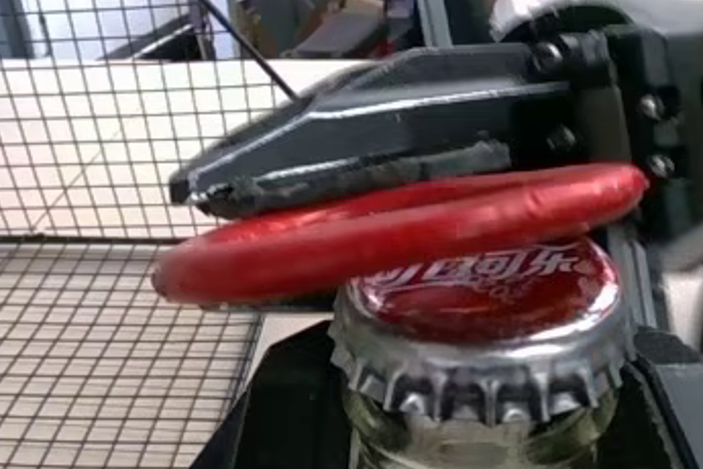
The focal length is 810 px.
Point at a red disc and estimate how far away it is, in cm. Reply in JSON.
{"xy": [290, 253], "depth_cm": 6.3}
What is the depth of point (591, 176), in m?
0.07
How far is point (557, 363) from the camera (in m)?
0.07
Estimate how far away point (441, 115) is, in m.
0.10
